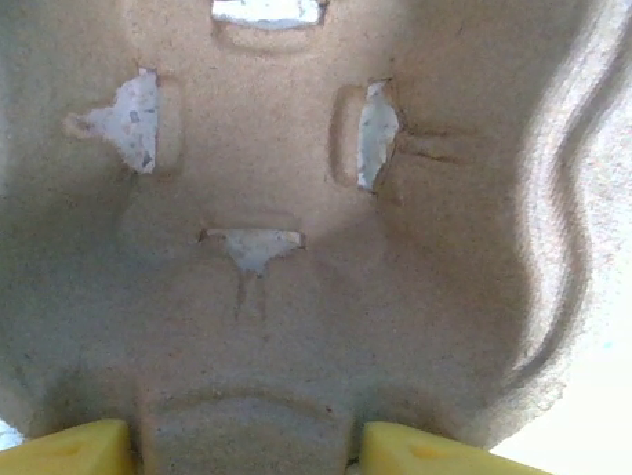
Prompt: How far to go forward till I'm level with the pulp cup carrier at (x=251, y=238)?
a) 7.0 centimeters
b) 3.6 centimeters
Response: b

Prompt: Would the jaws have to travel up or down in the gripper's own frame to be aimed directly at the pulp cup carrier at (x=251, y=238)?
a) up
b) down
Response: a

